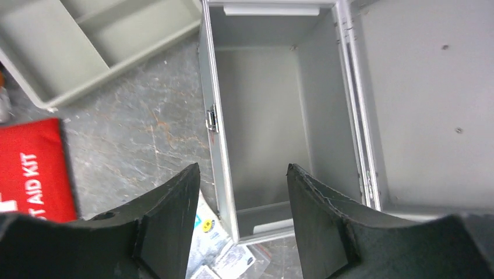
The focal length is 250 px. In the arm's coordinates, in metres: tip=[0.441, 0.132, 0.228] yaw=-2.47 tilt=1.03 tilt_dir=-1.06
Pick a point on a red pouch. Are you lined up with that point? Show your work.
Red pouch: pixel (35, 185)
Going straight down, the gripper lands at: (218, 169)
Error right in the picture ≈ -0.199 m
Error up in the picture ≈ -0.018 m
Picture right, in the arm's axes = (cos(yaw), sin(yaw)) = (cos(-2.47), sin(-2.47)) = (-0.783, -0.622)
Picture up, in the arm's axes = (-sin(yaw), cos(yaw)) = (0.622, -0.783)
Move = error right × picture right + error up × picture up = -0.199 × (-0.783, -0.622) + (-0.018) × (0.622, -0.783) = (0.145, 0.138) m
Goal = tip + move = (0.441, 0.132) + (0.145, 0.138) = (0.586, 0.270) m
Length of the move = √(0.145² + 0.138²) = 0.200 m
Lined up (within 0.02 m)? 0.200 ≥ 0.02, so no
